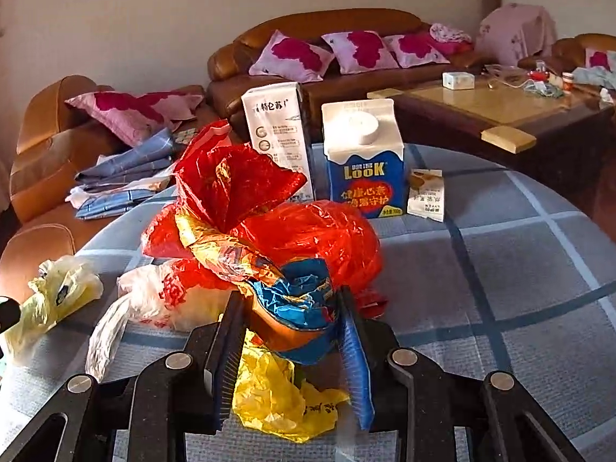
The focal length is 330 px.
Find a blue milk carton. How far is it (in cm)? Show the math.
Location: (364, 148)
Edge pixels: (327, 162), (403, 155)
Apparent span = √((403 − 327)² + (162 − 155)²) = 76 px
Real span ≈ 7.0 cm
Distance from the camera = focal length × real span ÷ apparent span = 330 × 7.0 ÷ 76 = 30.4 cm
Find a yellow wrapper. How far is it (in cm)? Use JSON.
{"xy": [268, 402], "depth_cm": 14.2}
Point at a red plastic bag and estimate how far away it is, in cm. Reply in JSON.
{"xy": [331, 231], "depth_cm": 21.1}
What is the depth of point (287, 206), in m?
0.232
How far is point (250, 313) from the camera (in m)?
0.108
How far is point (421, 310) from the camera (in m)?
0.218
